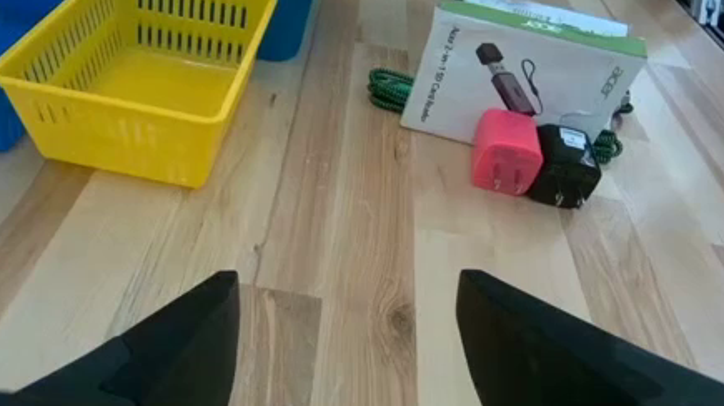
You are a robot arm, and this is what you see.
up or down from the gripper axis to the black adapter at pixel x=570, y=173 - Down.
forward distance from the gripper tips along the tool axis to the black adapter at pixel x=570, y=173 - 18.8 centimeters.
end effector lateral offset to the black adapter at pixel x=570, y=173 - Right 13.6 centimeters.
